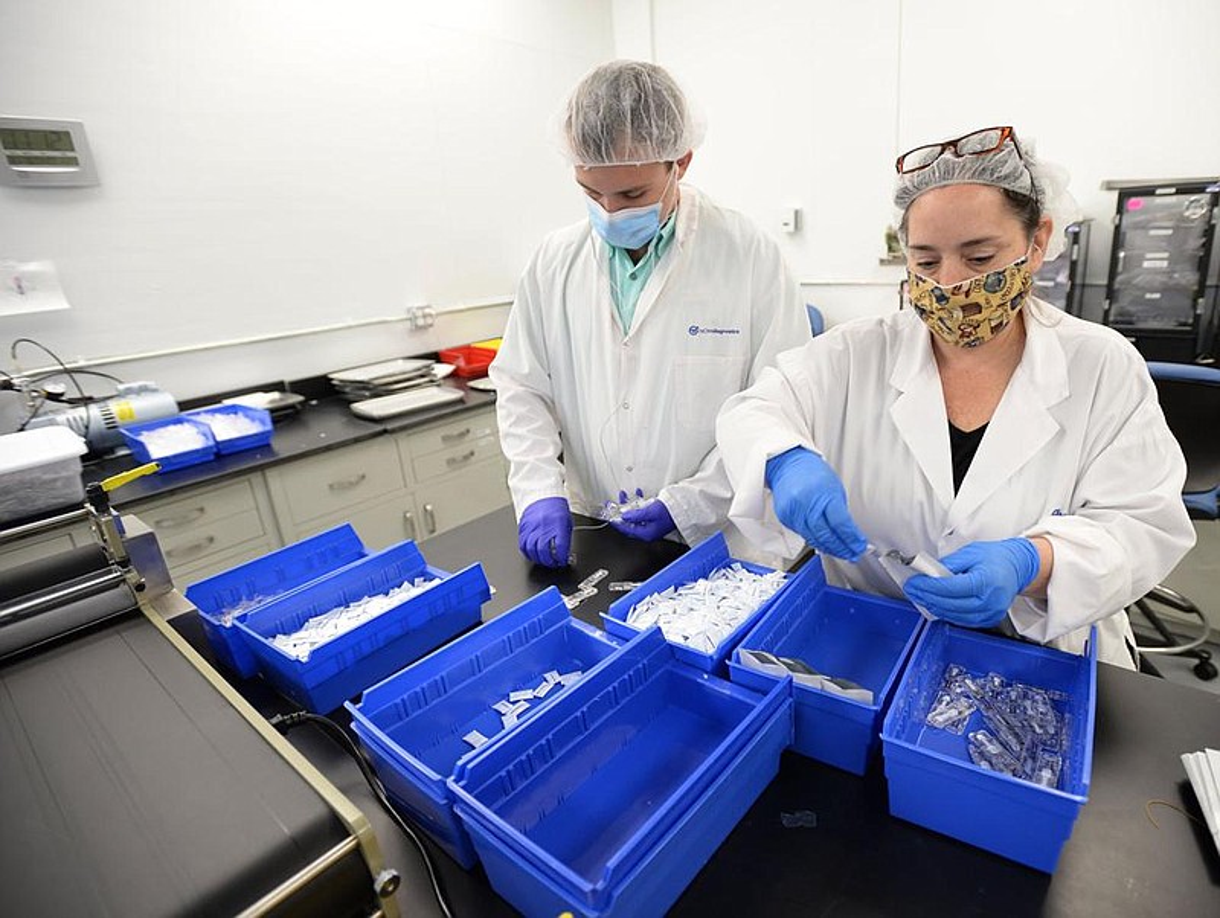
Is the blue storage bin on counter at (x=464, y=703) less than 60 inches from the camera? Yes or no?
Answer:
Yes.
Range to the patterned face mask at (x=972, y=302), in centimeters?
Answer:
It's about 99.7 centimeters away.
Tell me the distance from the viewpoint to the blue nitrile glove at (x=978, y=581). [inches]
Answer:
It's roughly 33.9 inches from the lens.
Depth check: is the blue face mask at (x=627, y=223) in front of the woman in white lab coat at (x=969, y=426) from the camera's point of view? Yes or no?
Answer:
No.
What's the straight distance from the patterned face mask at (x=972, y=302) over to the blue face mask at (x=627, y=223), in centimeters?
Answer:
58.0 centimeters or so.
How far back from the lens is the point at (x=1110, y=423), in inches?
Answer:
38.9 inches, roughly.
